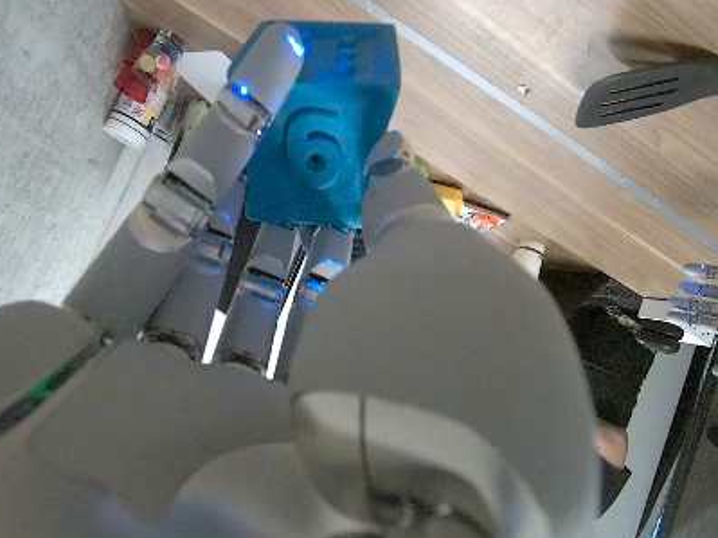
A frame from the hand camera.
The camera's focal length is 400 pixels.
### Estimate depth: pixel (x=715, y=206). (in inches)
It's 23.6 in away.

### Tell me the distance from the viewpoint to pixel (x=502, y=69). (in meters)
Looks like 0.505 m.

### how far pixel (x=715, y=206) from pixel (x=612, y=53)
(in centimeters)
I'd say 30.4 cm.

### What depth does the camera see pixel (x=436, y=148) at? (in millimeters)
It's roughly 744 mm from the lens.

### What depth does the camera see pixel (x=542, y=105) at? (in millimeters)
I'd say 537 mm.

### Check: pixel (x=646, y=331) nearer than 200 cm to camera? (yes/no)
Yes.

